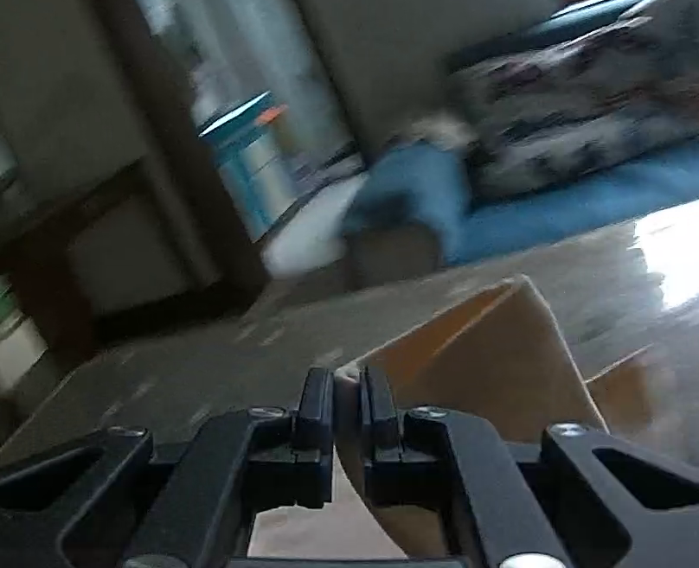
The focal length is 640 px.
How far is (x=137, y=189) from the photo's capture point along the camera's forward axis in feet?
8.470

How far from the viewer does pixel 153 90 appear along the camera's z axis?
96.18 inches

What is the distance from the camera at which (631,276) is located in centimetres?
49.7

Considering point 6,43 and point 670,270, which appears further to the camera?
point 6,43

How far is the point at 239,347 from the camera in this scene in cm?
70.7

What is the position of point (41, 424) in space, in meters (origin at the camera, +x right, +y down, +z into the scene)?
(-0.385, 0.182, 0.731)

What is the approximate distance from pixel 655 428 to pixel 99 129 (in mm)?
2642

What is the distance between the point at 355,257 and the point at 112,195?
1357mm

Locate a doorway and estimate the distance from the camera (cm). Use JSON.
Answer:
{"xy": [204, 44], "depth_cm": 414.3}

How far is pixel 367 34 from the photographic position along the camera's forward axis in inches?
80.58

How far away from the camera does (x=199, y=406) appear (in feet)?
2.021

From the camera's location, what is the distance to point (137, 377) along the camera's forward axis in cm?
75.0

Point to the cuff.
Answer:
(480, 355)

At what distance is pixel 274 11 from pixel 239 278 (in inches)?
98.32

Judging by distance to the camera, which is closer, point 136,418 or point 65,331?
point 136,418

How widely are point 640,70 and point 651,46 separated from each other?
0.079 m

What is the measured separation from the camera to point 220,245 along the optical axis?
105.23 inches

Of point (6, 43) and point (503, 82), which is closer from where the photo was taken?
point (503, 82)

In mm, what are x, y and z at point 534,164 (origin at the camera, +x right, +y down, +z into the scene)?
(483, -306, 1611)
